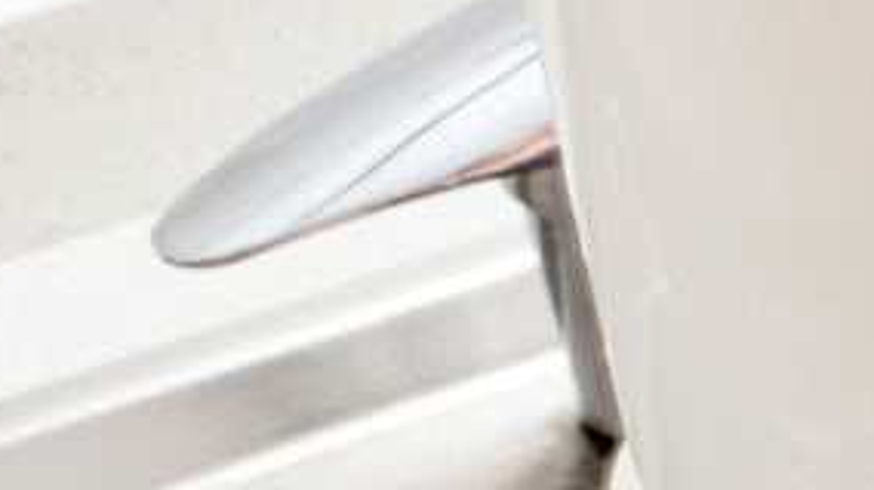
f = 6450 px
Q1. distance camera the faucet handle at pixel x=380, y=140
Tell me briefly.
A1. About 112.9cm from the camera.

